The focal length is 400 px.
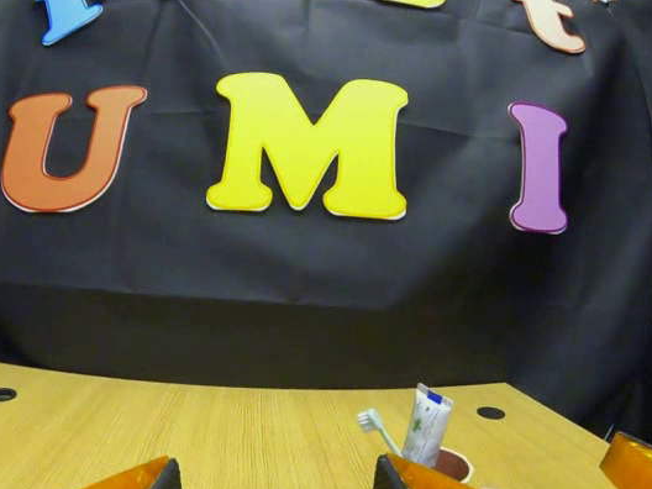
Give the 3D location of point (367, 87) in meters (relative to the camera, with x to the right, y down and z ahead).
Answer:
(0.078, -0.317, 0.646)

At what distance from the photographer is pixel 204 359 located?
2.022ft

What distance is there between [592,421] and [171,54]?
1.299 meters

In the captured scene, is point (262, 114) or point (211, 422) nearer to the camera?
point (211, 422)

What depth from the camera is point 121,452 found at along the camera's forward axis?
37.4cm

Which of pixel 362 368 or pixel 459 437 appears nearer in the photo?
pixel 459 437

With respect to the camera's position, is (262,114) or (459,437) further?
(262,114)

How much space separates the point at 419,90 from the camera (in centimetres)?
66.2

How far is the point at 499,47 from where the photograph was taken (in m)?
0.698

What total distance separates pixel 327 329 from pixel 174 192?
0.361 meters

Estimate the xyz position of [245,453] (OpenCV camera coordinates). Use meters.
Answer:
(-0.098, 0.297, 0.424)

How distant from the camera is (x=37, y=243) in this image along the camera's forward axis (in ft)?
1.801

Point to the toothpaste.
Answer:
(429,422)

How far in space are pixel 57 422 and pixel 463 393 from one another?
2.321ft

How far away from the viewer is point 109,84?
569 millimetres

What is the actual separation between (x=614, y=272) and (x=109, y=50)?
115.8cm

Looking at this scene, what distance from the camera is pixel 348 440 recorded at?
1.604 feet

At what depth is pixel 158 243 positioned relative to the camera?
0.592 m
